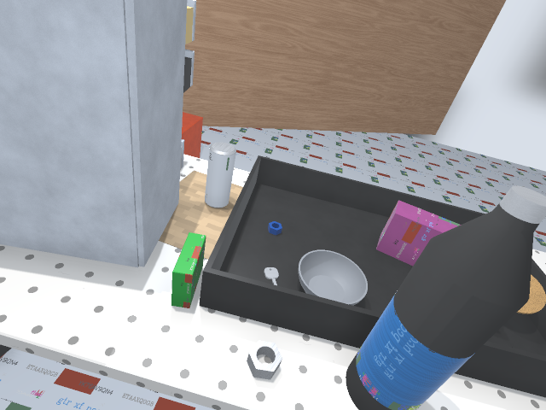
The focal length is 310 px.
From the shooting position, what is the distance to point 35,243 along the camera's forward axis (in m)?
0.470

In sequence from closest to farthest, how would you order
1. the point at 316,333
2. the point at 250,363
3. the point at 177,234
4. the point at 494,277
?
the point at 494,277, the point at 250,363, the point at 316,333, the point at 177,234

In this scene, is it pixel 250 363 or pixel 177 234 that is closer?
pixel 250 363

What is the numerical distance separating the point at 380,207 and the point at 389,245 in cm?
15.4

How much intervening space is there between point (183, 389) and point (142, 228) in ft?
0.725

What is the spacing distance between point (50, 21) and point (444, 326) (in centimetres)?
47.4

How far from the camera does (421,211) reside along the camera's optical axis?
2.061ft

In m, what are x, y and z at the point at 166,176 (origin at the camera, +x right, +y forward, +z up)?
(-0.182, 0.524, 0.049)

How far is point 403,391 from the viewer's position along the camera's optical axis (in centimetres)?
33.0

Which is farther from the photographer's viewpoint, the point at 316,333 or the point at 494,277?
the point at 316,333

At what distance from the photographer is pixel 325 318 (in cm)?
43.0

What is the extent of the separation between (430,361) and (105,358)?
1.198 ft

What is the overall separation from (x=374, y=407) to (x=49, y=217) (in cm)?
50.0

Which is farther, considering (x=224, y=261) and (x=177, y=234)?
(x=177, y=234)

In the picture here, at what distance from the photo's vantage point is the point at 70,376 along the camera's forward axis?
3.811 ft

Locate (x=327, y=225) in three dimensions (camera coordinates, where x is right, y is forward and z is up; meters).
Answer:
(0.123, 0.694, -0.045)

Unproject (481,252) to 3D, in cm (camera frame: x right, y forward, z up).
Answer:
(17.0, 25.0, -3.9)

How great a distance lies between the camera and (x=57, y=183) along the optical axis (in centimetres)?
40.8

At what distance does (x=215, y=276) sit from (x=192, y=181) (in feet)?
1.204

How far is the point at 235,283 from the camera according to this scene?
1.377ft

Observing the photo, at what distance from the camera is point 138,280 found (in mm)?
472

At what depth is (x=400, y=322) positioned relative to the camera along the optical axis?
31.1 centimetres

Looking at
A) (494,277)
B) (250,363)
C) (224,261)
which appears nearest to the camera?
(494,277)
